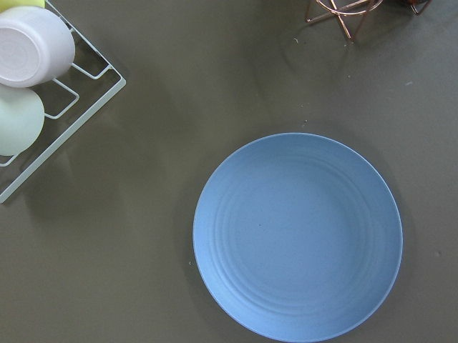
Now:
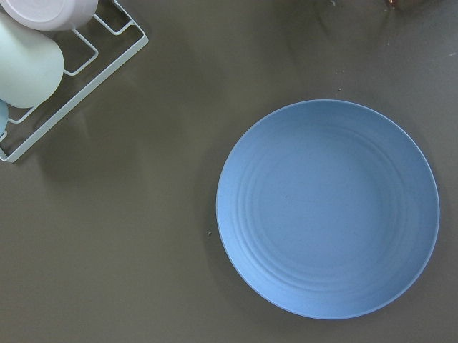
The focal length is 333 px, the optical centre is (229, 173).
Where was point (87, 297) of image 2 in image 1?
[75, 330]
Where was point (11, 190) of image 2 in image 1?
[0, 229]
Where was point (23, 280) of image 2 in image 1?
[14, 316]
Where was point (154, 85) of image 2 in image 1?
[133, 124]
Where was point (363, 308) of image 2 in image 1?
[337, 329]
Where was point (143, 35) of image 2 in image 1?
[121, 77]
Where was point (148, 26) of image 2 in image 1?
[125, 69]
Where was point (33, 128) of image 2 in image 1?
[20, 170]
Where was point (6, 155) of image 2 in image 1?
out of view
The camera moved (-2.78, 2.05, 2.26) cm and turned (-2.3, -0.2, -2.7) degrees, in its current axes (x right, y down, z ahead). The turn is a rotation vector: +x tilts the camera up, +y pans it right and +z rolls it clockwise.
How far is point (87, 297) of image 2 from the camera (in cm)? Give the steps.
Match in image 1: (75, 330)
Lens distortion: small
Corrected for the turn = (75, 330) rotated by (2.3, 0.2, 2.7) degrees = (72, 307)
Shift in x = 72 - 87 = -15 px
Pixels from centre = 72 - 229 = -157 px
Depth = (focal length * move right - pixels from centre * move ahead) / shift = (333 * (-2.78) - (-157) * 2.26) / (-15) = (-925.74 - (-354.82)) / (-15) = -570.92 / (-15) = 38.1 cm
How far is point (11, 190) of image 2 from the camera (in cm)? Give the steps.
Match in image 1: (0, 229)
Lens distortion: small
Corrected for the turn = (0, 229) rotated by (2.3, 0.2, 2.7) degrees = (1, 205)
Shift in y = 205 - 190 = 15 px
Pixels from centre = 205 - 173 = 32 px
Depth = (focal length * move down - pixels from centre * move ahead) / shift = (333 * 2.05 - 32 * 2.26) / 15 = (682.65 - 72.32) / 15 = 610.33 / 15 = 40.7 cm
